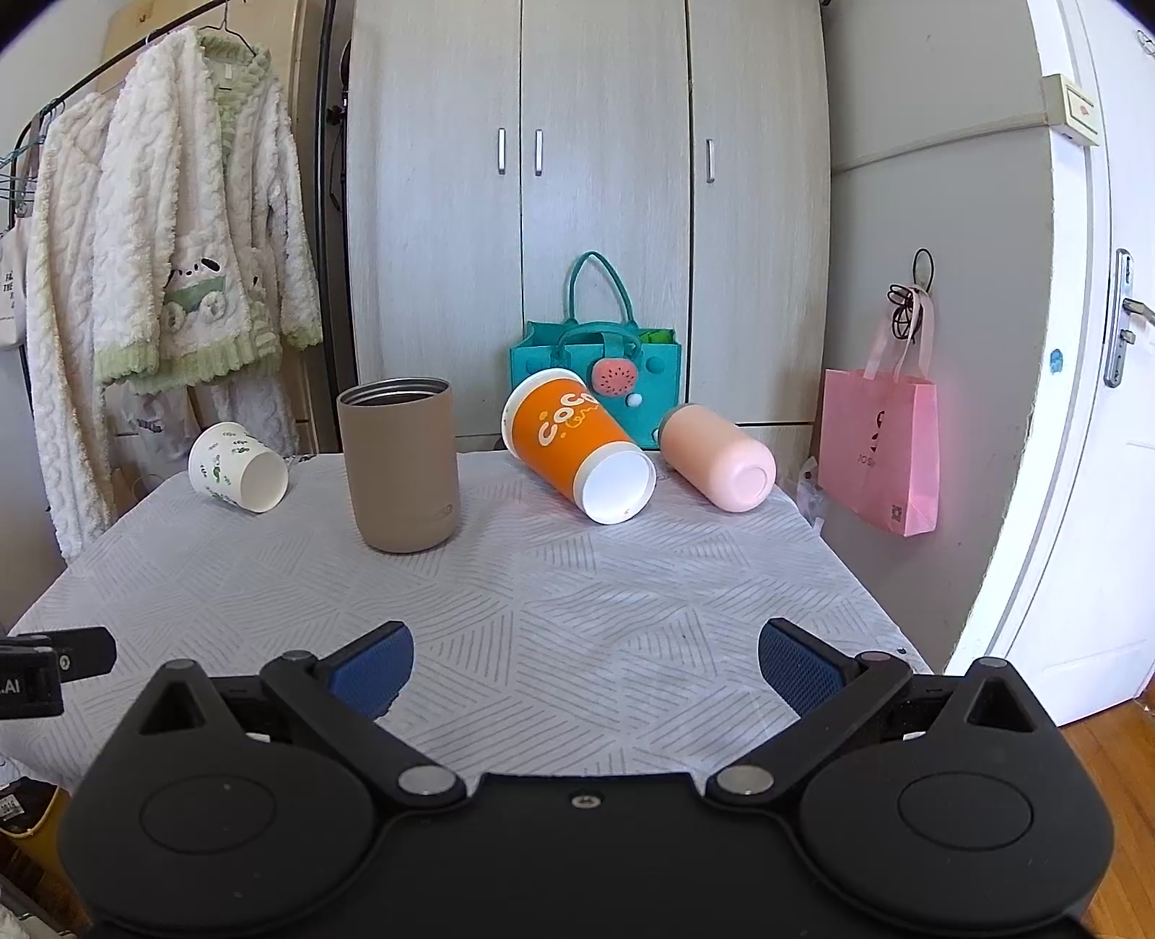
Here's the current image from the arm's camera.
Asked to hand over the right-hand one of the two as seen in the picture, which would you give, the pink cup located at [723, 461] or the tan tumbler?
the pink cup
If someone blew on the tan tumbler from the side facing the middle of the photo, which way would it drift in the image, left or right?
left
